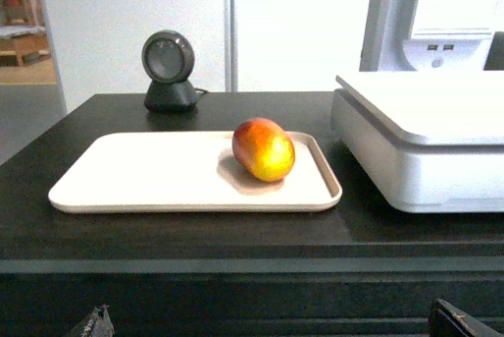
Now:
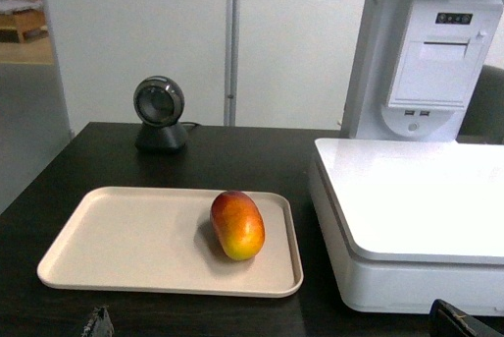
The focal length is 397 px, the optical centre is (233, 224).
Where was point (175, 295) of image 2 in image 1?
[201, 214]
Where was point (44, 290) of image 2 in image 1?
[57, 215]
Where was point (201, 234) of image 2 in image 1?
[224, 167]
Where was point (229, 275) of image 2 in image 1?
[259, 194]
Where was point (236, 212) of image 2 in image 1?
[263, 130]
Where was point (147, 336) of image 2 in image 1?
[174, 249]
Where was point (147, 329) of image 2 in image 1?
[174, 242]
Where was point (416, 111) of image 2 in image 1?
[439, 45]
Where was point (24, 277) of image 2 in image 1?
[34, 207]
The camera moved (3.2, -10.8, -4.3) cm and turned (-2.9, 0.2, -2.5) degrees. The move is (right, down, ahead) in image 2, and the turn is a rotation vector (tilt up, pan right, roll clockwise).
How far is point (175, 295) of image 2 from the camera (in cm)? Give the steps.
In image 1: (201, 214)
Lens distortion: small
Without the rotation = (201, 214) rotated by (2.9, -0.2, 2.5) degrees = (200, 192)
Shift in y = 192 - 295 = -103 px
Pixels from centre = 192 - 224 = -32 px
Depth = (focal length * move down - pixels from centre * move ahead) / shift = (397 * (-10.8) - (-32) * (-4.3)) / (-103) = (-4287.6 - 137.6) / (-103) = -4425.2 / (-103) = 43.0 cm
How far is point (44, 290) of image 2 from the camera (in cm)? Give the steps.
In image 1: (57, 215)
Lens distortion: small
Without the rotation = (57, 215) rotated by (2.9, -0.2, 2.5) degrees = (56, 187)
Shift in y = 187 - 290 = -103 px
Pixels from centre = 187 - 224 = -37 px
Depth = (focal length * move down - pixels from centre * move ahead) / shift = (397 * (-10.8) - (-37) * (-4.3)) / (-103) = (-4287.6 - 159.1) / (-103) = -4446.7 / (-103) = 43.2 cm
